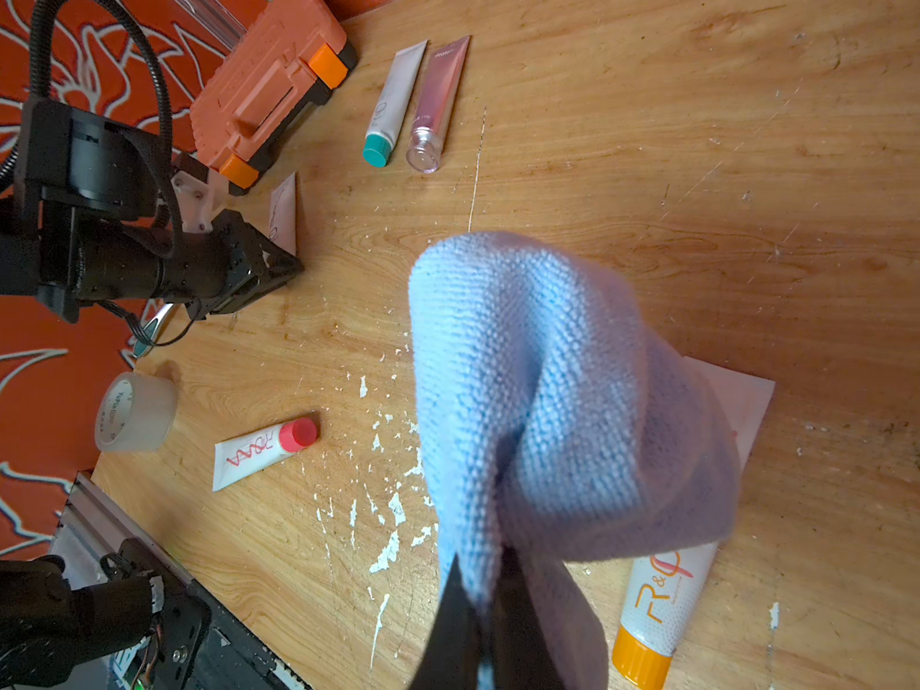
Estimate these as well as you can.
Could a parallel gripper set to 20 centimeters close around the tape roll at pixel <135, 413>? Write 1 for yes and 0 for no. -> 1
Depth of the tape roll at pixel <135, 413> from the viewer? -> Roughly 48.0 centimeters from the viewpoint.
